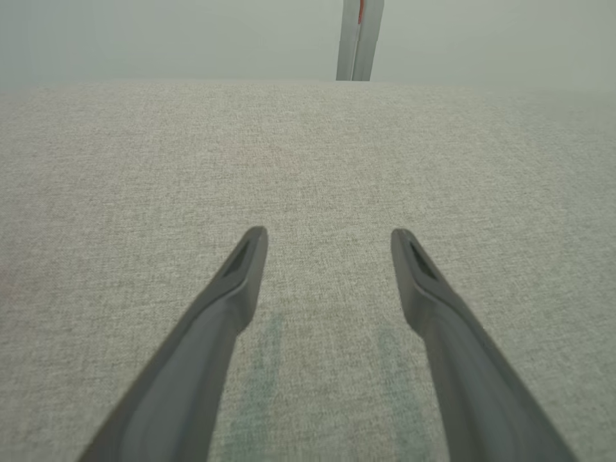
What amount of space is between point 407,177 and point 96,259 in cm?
18.5

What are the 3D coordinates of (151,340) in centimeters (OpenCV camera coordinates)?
(-6.3, 4.4, 12.8)

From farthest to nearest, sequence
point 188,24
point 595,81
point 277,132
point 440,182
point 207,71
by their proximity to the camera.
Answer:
point 595,81, point 207,71, point 188,24, point 277,132, point 440,182

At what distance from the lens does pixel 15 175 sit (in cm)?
19.3

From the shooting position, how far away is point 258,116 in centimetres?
25.7

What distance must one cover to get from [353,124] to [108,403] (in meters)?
0.235

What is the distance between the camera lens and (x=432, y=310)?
75 millimetres

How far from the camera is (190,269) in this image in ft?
0.492

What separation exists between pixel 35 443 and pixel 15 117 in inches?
10.44

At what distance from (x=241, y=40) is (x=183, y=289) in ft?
1.894

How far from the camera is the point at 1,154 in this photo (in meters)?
0.210

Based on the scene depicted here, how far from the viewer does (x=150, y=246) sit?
0.158 meters

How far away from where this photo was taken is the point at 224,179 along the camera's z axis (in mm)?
195

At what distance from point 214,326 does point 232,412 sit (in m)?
0.061

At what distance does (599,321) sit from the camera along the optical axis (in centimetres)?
14.4

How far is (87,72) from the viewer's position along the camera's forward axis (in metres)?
0.571

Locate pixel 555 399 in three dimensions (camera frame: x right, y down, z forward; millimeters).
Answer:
(101, 69, 121)

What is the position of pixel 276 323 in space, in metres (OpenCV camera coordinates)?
(-0.014, 0.040, 0.135)

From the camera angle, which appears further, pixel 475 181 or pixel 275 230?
pixel 475 181

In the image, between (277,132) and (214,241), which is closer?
(214,241)

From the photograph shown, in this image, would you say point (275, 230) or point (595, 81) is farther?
point (595, 81)

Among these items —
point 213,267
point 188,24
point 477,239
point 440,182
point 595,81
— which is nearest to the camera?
point 213,267
